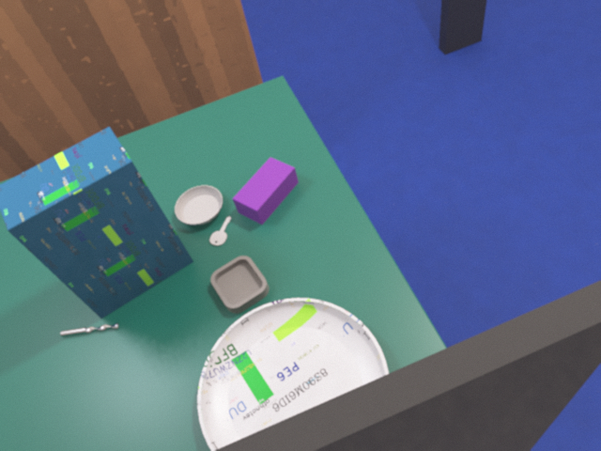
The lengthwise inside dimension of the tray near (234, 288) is 6 centimeters.
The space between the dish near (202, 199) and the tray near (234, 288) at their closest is 9 centimeters.
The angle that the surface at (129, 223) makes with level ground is 90°.
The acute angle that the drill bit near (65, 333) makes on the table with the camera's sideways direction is 5°.
